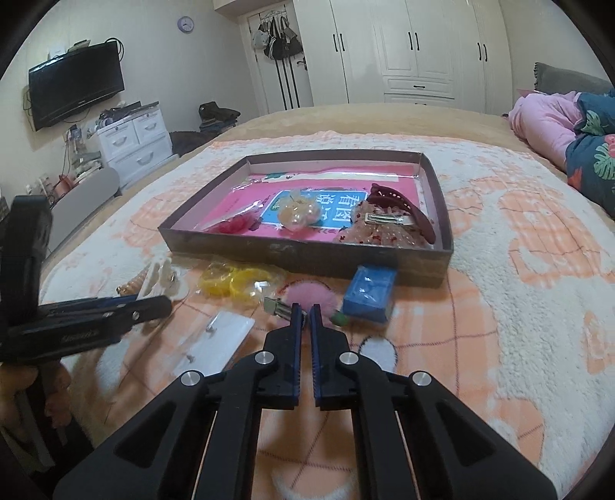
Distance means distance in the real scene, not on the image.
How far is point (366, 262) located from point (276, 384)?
12.0cm

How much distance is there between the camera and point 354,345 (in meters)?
0.144

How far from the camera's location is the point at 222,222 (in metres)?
0.257

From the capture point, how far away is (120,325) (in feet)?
0.377

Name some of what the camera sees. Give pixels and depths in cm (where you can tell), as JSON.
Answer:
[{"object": "clear bag", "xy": [235, 282]}, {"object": "blanket", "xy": [519, 307]}, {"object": "pink pompom hair clip", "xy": [308, 294]}, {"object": "brown tray", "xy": [308, 255], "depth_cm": 18.7}, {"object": "blue box", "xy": [370, 293], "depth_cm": 14.7}]

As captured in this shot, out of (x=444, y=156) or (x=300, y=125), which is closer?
(x=444, y=156)

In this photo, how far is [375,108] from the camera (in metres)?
1.056

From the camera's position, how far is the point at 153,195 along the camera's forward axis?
0.455 metres

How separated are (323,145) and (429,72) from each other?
239.4 centimetres

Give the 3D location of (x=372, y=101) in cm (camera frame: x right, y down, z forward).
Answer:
(73.2, -165.0, 211.5)

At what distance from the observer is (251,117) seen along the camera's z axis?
289.9cm

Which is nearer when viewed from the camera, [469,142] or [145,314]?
[145,314]

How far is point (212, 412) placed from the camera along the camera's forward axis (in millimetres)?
61

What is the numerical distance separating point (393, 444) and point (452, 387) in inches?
3.75

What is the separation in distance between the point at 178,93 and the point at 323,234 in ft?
8.011

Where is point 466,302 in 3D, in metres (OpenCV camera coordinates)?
(0.122, 0.037, 0.145)

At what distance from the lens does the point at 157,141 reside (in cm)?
128.9
